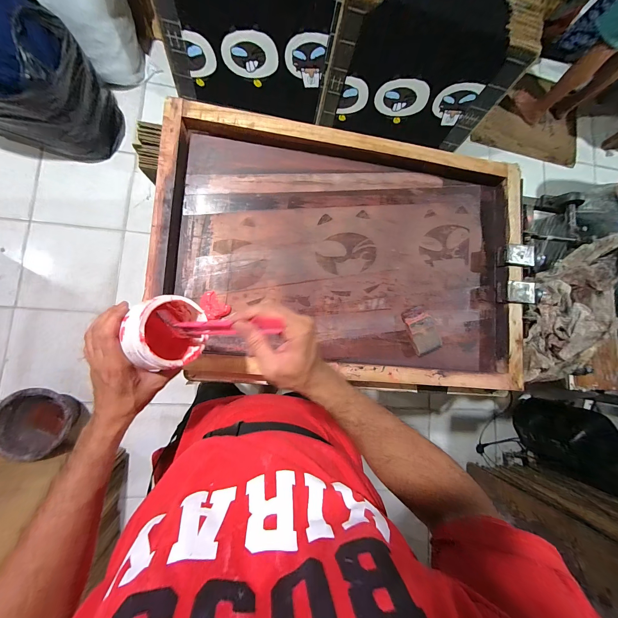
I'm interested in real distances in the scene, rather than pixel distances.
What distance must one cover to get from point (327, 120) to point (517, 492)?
197.5 cm

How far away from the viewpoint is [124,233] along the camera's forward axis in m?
1.27

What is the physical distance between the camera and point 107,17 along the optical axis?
109.3cm

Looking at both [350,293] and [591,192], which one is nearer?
[350,293]

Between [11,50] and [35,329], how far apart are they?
1.03 meters

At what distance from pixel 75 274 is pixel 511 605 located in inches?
65.58

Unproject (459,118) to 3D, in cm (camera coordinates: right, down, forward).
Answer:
(74.9, -95.0, 132.7)

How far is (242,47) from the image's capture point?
1150 millimetres

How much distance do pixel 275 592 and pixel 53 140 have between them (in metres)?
1.66

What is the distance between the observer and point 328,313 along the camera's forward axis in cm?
63.5

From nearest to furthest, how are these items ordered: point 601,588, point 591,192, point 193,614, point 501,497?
point 193,614 < point 601,588 < point 501,497 < point 591,192

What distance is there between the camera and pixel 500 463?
1461 mm

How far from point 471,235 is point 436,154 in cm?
22.3

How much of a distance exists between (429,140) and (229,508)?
1784mm

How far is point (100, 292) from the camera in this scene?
4.074 feet

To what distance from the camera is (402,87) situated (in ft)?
4.05

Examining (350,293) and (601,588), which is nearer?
(350,293)

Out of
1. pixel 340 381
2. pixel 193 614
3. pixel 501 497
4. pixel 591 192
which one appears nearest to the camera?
pixel 193 614

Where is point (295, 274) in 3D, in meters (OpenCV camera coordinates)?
(-0.031, -0.080, 0.624)

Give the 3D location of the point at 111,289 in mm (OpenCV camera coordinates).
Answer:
(-927, -91, 1245)

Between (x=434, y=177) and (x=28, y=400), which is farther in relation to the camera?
(x=28, y=400)

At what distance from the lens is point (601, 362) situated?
3.140ft

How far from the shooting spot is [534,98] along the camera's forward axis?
5.649 ft
